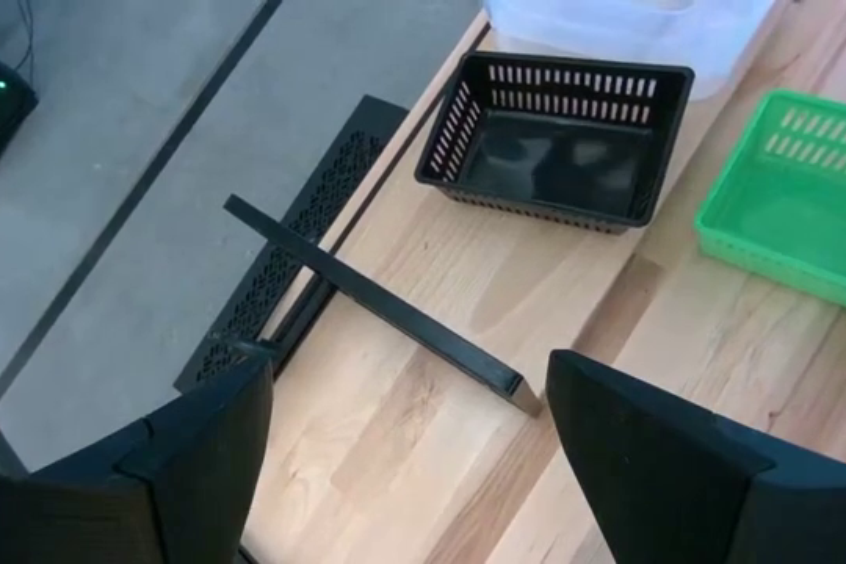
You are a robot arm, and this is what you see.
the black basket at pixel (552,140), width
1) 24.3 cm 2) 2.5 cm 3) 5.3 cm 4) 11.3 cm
4
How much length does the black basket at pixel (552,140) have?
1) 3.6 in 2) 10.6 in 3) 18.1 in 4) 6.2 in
4
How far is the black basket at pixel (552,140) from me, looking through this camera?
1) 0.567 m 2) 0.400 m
2
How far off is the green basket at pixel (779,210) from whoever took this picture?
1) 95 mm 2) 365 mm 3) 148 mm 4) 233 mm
2
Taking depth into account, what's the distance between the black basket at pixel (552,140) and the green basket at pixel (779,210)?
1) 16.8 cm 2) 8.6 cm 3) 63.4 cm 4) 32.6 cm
1
